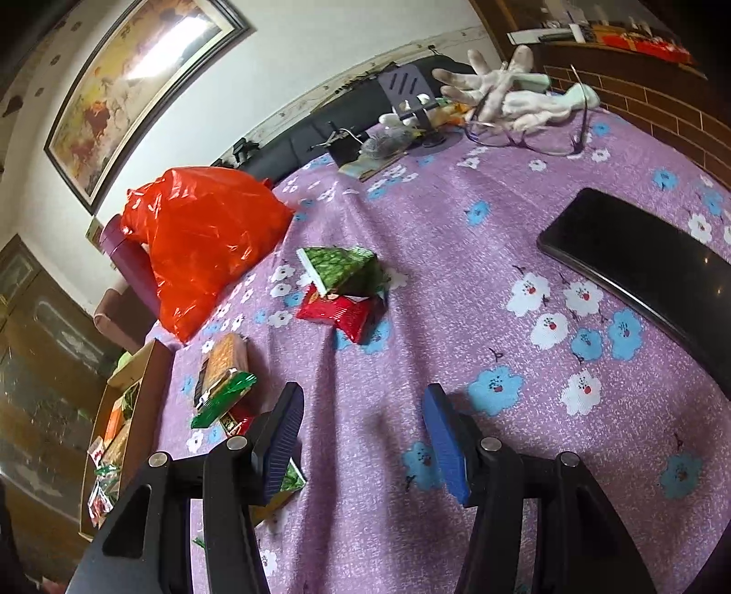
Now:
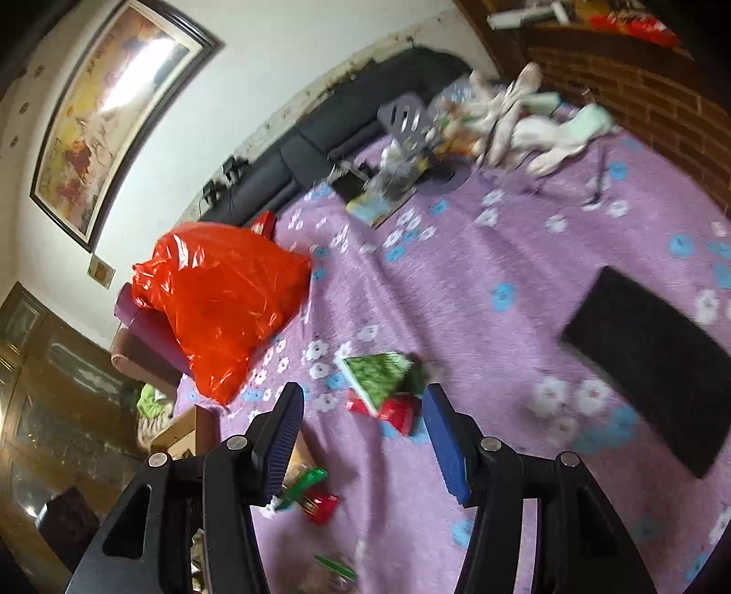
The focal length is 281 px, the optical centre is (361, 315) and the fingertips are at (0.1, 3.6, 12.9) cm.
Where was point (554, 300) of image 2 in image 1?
[531, 216]
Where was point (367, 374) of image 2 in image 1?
[324, 259]
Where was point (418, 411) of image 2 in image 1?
[377, 318]
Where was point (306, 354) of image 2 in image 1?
[271, 278]
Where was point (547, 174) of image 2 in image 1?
[533, 132]
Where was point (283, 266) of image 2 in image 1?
[268, 207]
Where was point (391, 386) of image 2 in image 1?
[348, 267]
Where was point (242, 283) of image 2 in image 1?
[225, 216]
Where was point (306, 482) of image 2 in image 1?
[232, 390]
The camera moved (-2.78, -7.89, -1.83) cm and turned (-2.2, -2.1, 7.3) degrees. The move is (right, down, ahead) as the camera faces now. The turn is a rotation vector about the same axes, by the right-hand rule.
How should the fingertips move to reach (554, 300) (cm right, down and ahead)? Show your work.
Match in image 1: (531, 216)
Lens distortion: too large to triangulate
Estimated depth ≈ 17.2 cm
Right of the camera ≈ 14.4 cm
Down from the camera ≈ -1.1 cm
From the fingertips = (right, down, depth) − fingertips = (14.4, -1.1, 17.2) − (0.1, 3.6, 12.9) = (14.3, -4.7, 4.3) cm
If I closed now, would that point be between the fingertips? no
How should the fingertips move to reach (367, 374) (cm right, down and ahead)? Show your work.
Match in image 1: (324, 259)
Lens distortion: small
Corrected for the turn = (324, 259) rotated by (2.2, 2.1, -7.3) degrees = (327, 253)
Disparity in y = 253 − 374 = -121 px
Pixels from centre = 253 − 315 = -62 px
Depth = (focal length × move down − pixels from centre × move ahead) / disparity = (281 × (-7.89) − (-62) × (-1.83)) / (-121) = (-2217.09 − 113.46) / (-121) = -2330.55 / (-121) = 19.3 cm
Right of the camera = (x − centre x) × depth / focal length = (367 − 361) × 19.3 / 281 = 0.4 cm
Down from the camera = (y − centre y) × depth / focal length = (374 − 315) × 19.3 / 281 = 4.1 cm
From the fingertips = (right, down, depth) − fingertips = (0.4, 4.1, 19.3) − (0.1, 3.6, 12.9) = (0.3, 0.5, 6.4) cm
If I closed now, would that point be between the fingertips? no
